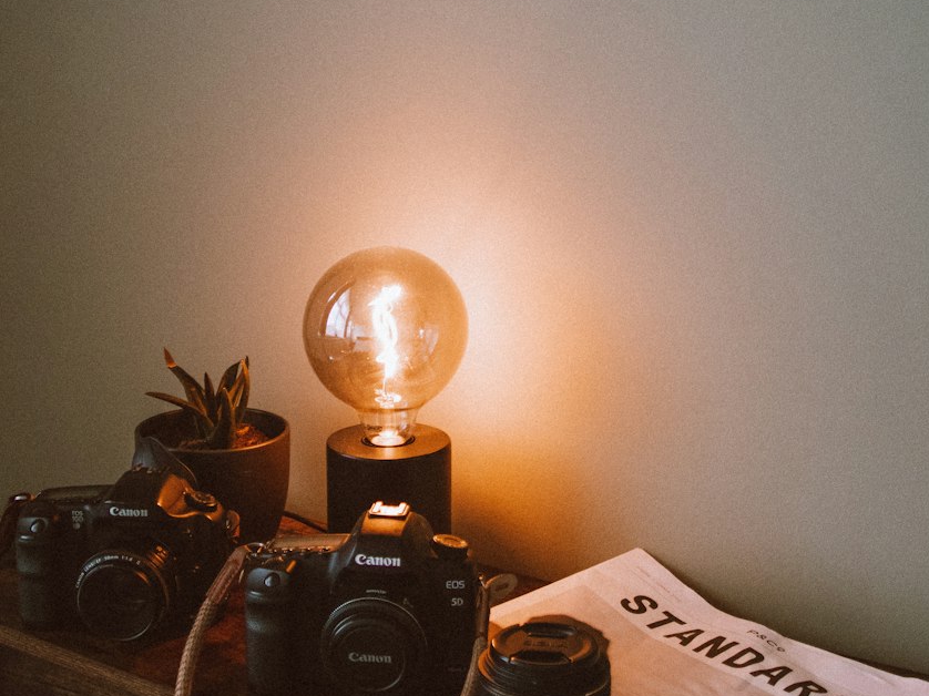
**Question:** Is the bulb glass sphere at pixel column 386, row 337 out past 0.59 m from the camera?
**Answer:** yes

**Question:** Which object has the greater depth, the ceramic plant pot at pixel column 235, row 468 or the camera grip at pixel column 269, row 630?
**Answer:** The farther one is the ceramic plant pot.

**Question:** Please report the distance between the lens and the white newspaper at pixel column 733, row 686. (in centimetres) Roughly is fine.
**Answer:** I'd say 107 cm.

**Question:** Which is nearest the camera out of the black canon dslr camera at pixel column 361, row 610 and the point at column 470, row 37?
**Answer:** Going with the black canon dslr camera at pixel column 361, row 610.

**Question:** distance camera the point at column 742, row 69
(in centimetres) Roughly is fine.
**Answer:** 119 cm, roughly.

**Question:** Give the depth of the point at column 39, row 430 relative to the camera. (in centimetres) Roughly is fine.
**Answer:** Approximately 155 cm.

